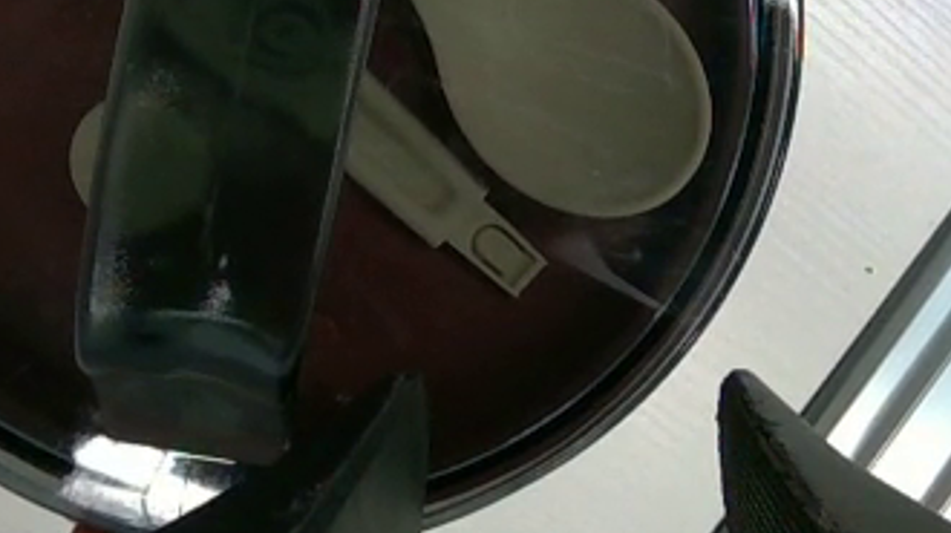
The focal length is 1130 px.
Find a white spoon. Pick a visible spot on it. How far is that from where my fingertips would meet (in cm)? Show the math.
Where the fingertips would meet: pixel (563, 400), depth ≈ 14.9 cm
White spoon: pixel (572, 73), depth ≈ 16.3 cm
Ahead = object depth − fingertip depth = 16.3 − 14.9 = 1.4 cm
Right of the fingertips ≈ 0.1 cm
Down from the fingertips ≈ -4.5 cm
Total distance = √(ahead² + right² + down²) = √(1.4² + 0.1² + (-4.5)²) = 4.7 cm
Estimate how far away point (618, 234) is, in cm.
16.2
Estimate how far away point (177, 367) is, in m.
0.124
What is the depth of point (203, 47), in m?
0.113
